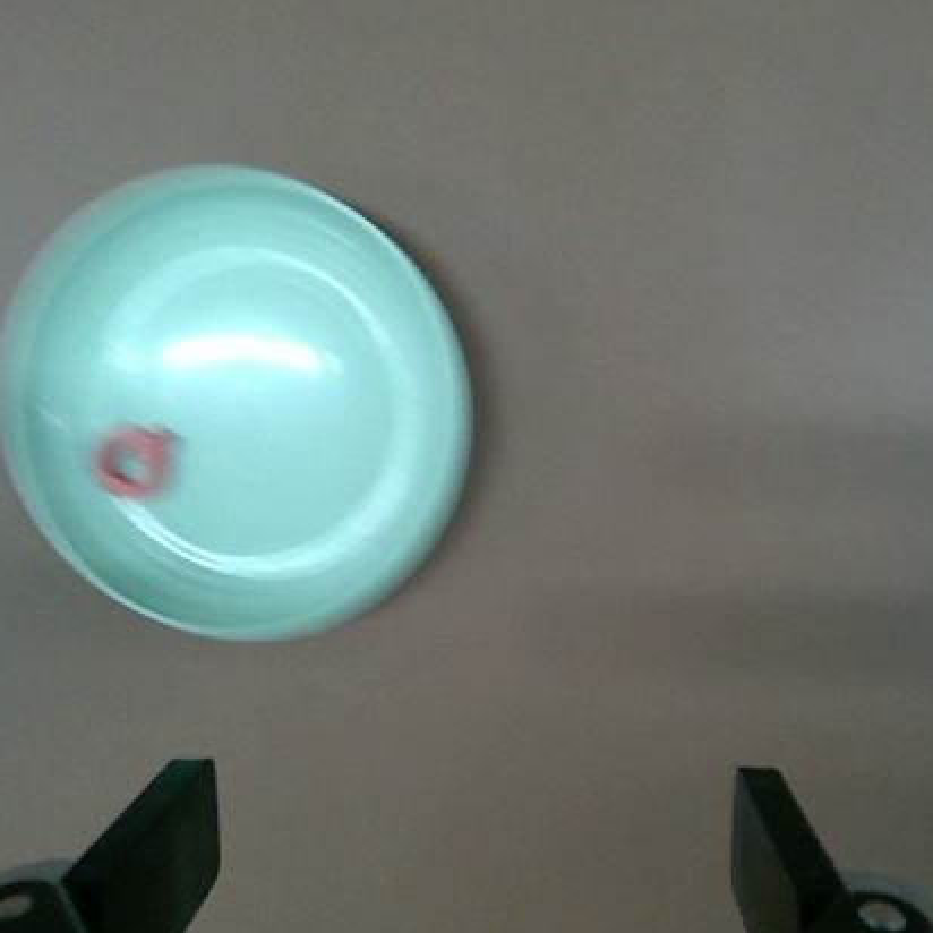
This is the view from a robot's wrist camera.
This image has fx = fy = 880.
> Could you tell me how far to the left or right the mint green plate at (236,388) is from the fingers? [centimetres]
12.4 centimetres left
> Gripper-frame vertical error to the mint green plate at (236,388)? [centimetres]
8.2 centimetres up
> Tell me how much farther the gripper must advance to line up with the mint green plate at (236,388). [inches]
9.4 inches
